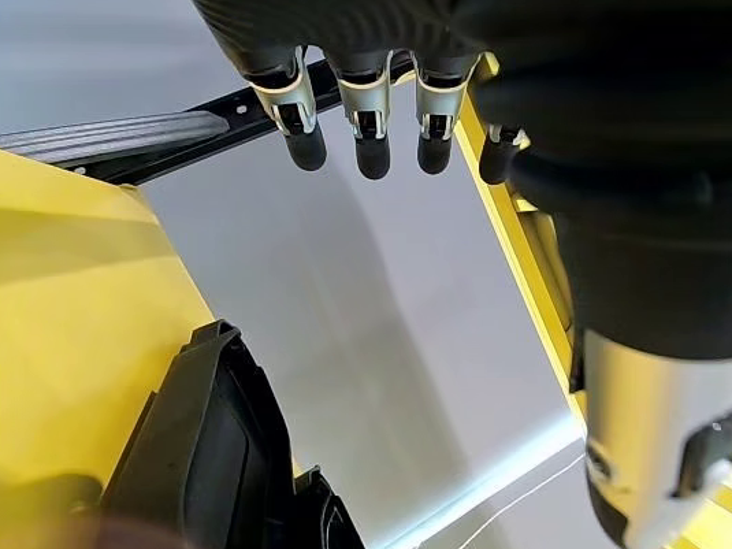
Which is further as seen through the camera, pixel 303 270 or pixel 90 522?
pixel 303 270

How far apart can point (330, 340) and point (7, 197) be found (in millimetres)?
684

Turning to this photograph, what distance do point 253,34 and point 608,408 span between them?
0.10 metres

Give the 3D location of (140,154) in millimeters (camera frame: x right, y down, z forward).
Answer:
(-221, -119, 443)

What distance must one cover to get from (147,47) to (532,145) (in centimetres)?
95.1

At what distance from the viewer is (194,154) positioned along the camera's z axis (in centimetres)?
47.0

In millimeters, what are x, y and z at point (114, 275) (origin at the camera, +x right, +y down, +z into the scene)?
(-163, 1, 293)

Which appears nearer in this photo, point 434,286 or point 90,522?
point 90,522

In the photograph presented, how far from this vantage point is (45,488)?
153 mm

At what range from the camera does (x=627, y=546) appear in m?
0.08

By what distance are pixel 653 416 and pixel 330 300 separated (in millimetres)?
815

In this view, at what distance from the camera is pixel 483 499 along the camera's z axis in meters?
0.98

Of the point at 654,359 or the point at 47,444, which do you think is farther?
the point at 47,444

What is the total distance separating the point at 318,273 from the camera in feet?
2.82

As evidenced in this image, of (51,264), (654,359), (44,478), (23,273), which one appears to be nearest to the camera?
(654,359)

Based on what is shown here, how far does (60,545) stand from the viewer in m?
0.15

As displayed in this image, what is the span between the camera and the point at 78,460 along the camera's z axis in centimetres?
17.6

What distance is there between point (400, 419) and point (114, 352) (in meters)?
0.76

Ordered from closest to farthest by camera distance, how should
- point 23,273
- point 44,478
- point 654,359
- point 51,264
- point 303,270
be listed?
point 654,359
point 44,478
point 23,273
point 51,264
point 303,270

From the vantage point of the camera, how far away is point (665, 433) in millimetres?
62

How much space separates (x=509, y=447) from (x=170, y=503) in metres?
0.98

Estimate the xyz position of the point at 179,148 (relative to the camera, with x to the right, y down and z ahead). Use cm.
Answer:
(-18.9, -12.9, 45.6)

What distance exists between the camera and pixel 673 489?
6.6cm
